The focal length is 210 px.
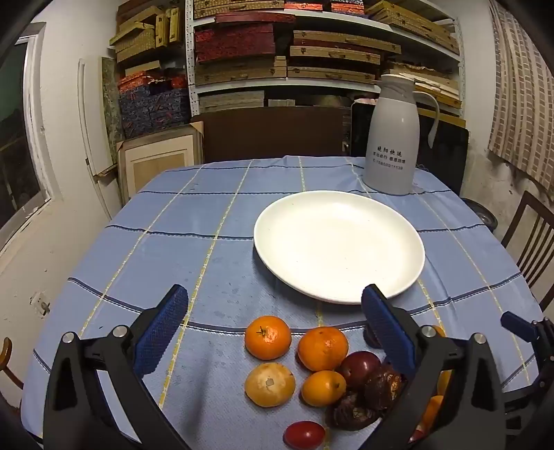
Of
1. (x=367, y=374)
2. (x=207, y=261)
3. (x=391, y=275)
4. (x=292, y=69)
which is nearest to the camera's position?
(x=367, y=374)

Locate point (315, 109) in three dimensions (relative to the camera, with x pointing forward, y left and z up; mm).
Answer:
(1064, -236, 671)

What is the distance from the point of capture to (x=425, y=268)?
0.867 feet

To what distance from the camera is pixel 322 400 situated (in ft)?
0.41

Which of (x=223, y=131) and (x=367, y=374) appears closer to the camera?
(x=367, y=374)

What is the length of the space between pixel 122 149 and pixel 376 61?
167.1 centimetres

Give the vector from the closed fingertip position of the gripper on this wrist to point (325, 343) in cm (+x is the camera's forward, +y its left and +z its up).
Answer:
(3.0, -4.5, -6.5)

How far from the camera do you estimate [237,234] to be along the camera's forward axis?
0.35 meters

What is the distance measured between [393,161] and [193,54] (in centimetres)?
120.2

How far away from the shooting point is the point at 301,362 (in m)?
0.18

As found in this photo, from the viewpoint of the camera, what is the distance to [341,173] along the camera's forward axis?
562 mm

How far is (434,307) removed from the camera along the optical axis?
20.7cm

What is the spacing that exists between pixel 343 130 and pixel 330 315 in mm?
1173

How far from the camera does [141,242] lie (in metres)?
0.34

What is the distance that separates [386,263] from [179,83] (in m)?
1.51

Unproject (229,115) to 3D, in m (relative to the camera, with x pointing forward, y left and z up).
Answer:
(1.085, 0.256, 0.641)

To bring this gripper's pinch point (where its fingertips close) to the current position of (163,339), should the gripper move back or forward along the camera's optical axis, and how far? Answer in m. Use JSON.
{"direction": "back", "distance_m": 0.054}

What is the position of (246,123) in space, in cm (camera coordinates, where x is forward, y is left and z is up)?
(110.6, 15.8, 59.4)

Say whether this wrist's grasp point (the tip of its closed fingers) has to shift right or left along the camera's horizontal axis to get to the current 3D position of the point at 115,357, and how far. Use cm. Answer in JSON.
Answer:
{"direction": "left", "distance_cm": 5.4}

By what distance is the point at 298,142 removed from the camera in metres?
1.16

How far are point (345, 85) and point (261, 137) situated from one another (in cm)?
59.9

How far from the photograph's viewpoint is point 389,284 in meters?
0.24

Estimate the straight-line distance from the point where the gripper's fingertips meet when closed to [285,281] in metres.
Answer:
0.10

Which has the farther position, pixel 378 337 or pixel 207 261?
pixel 207 261

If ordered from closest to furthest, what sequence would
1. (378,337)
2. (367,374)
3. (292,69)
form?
1. (378,337)
2. (367,374)
3. (292,69)

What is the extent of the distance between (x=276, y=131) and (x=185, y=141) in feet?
1.74

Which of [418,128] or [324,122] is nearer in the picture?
[418,128]
